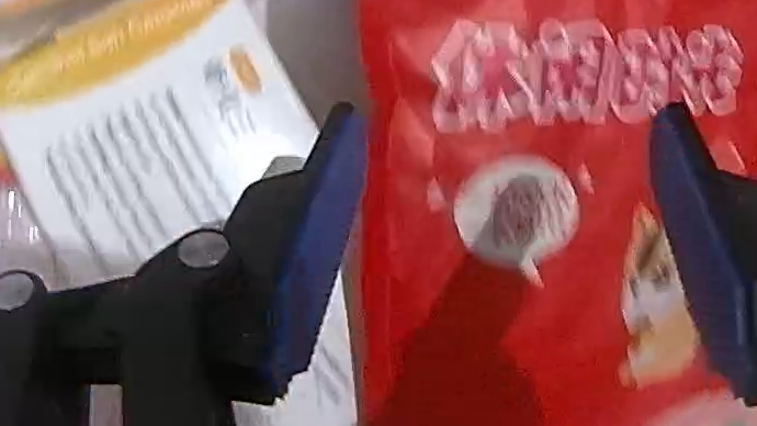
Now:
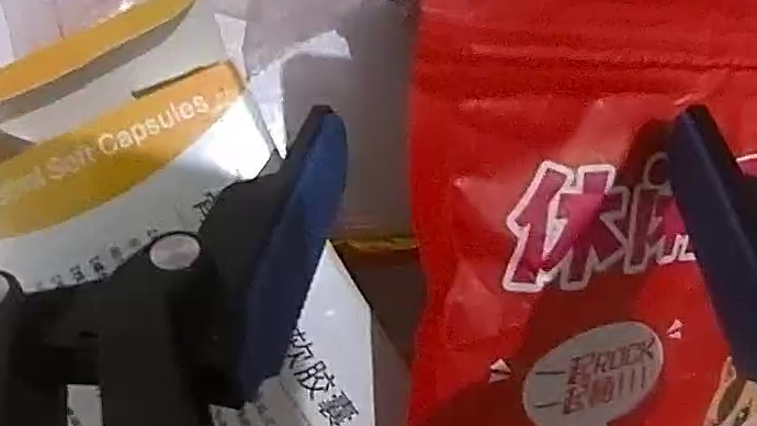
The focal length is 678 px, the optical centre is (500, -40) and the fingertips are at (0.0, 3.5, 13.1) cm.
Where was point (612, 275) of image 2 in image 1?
[524, 123]
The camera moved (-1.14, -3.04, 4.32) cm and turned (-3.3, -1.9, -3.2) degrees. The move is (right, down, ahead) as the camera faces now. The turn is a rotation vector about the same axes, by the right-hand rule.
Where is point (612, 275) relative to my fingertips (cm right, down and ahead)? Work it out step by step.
Match in image 1: (524, 123)
Lens distortion: too large to triangulate
Depth ≈ 11.7 cm
Right of the camera ≈ 2.1 cm
Down from the camera ≈ 5.9 cm
From the fingertips = (right, down, depth) − fingertips = (2.1, 5.9, 11.7) − (0.0, 3.5, 13.1) = (2.1, 2.4, -1.4) cm
Is that point where the fingertips would close? no
